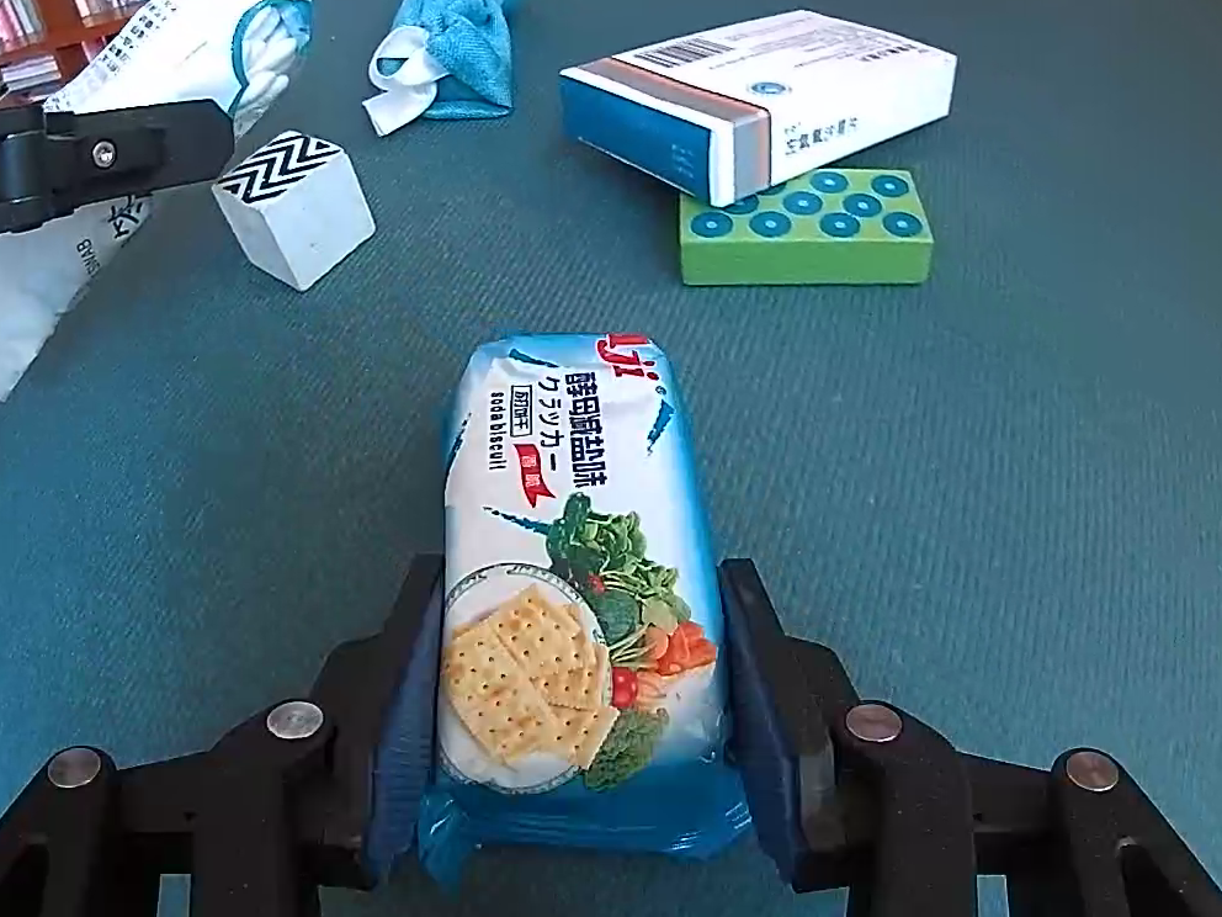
Out of the blue cracker packet and the green block located at (834, 223), closest to the camera is the blue cracker packet.
Going straight from the blue cracker packet located at (580, 708) to the green block located at (834, 223) covers 0.123 m.
For the blue cracker packet, the width is 0.039 m.
